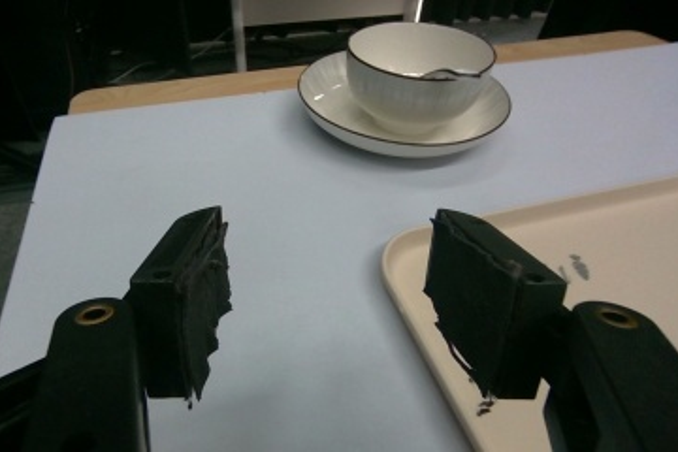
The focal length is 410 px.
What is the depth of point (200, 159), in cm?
33.5
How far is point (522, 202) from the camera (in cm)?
29.7
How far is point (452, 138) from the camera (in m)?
0.333
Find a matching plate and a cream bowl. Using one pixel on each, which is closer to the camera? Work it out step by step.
Matching plate: at (435, 145), depth ≈ 29.5 cm
Cream bowl: at (419, 64), depth ≈ 36.6 cm
Comparison: 29.5 < 36.6
Answer: matching plate
